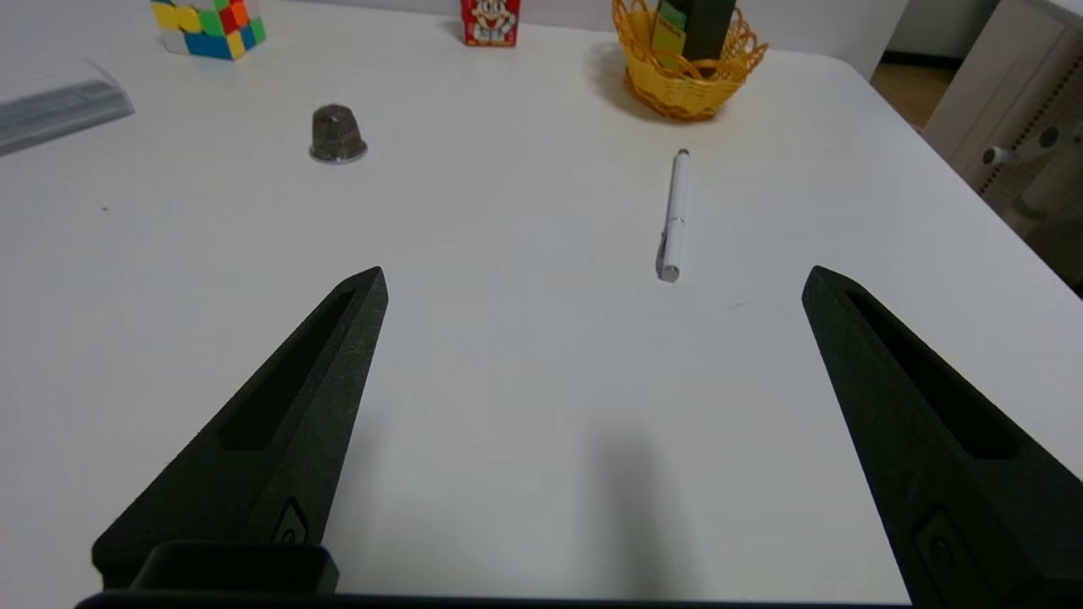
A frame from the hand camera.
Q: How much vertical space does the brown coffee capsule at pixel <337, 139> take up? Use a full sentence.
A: The brown coffee capsule at pixel <337, 139> rises 0.026 m from the table.
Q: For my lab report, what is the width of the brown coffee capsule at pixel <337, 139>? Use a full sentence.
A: A gripper closing on the brown coffee capsule at pixel <337, 139> needs an opening of about 0.029 m.
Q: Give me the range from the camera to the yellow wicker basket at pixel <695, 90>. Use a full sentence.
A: In this image, the depth of the yellow wicker basket at pixel <695, 90> is roughly 0.396 m.
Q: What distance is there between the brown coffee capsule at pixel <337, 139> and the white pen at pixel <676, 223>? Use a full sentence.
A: The 3D distance between the brown coffee capsule at pixel <337, 139> and the white pen at pixel <676, 223> comes to 0.211 m.
